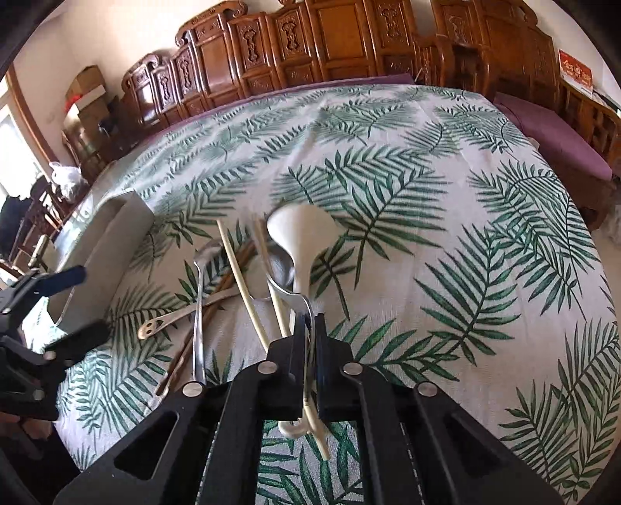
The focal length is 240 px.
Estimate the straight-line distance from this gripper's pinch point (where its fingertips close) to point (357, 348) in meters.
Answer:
0.03

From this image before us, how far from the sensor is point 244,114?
0.46 m

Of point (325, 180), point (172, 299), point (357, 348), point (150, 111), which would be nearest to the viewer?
point (357, 348)

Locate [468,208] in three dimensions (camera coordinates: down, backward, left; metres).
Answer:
(-0.047, -0.172, -0.139)

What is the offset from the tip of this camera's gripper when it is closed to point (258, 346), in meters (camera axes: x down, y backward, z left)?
(0.019, -0.019, 0.035)

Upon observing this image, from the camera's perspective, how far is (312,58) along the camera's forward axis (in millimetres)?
833

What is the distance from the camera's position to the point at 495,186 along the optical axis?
178 mm

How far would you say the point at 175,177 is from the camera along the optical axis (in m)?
0.35

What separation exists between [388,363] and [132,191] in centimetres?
34.5

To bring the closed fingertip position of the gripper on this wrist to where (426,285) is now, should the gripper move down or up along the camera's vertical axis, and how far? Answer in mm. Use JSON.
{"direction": "up", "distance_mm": 21}

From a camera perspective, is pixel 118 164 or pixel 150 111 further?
pixel 150 111

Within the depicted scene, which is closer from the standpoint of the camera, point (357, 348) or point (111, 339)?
point (357, 348)

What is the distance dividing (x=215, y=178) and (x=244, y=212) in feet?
0.36

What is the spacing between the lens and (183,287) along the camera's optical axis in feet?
0.64

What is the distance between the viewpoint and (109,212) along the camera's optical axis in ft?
0.92

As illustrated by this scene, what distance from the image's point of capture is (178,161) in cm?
39.0

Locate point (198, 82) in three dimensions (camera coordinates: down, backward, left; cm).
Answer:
(-108.0, -102.1, 66.9)

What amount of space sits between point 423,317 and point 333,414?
9.5 cm

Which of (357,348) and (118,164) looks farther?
(118,164)

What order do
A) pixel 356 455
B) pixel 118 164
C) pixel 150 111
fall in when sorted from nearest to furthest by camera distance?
pixel 356 455
pixel 118 164
pixel 150 111

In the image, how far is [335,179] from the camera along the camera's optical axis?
0.23 metres

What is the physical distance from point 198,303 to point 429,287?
174 mm

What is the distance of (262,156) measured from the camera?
29.8 cm

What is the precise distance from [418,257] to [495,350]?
0.09 metres

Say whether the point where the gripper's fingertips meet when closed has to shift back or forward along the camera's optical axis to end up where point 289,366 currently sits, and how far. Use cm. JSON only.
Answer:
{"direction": "back", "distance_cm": 4.6}

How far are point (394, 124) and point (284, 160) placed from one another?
0.17m

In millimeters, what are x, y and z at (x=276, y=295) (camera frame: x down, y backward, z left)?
(21, -155, 22)
